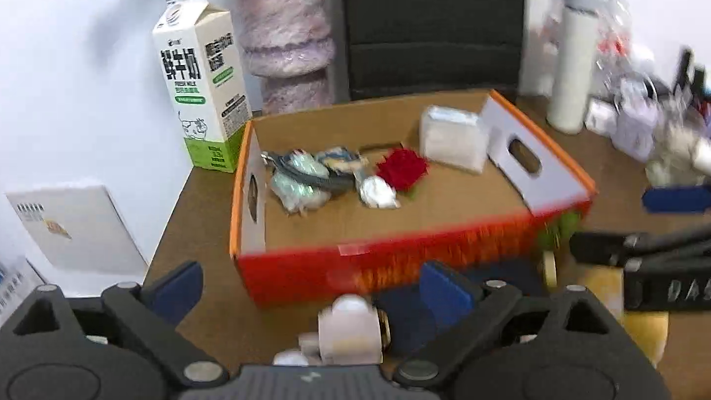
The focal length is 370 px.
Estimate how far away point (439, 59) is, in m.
0.469
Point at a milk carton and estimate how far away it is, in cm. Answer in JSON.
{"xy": [201, 90], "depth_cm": 41.0}
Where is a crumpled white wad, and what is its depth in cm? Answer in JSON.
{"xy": [379, 191], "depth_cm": 39.0}
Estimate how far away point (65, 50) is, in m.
0.580
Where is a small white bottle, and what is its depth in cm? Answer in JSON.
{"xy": [349, 329], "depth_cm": 23.8}
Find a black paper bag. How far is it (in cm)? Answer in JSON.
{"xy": [433, 2], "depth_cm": 42.5}
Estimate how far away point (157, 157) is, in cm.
72.4
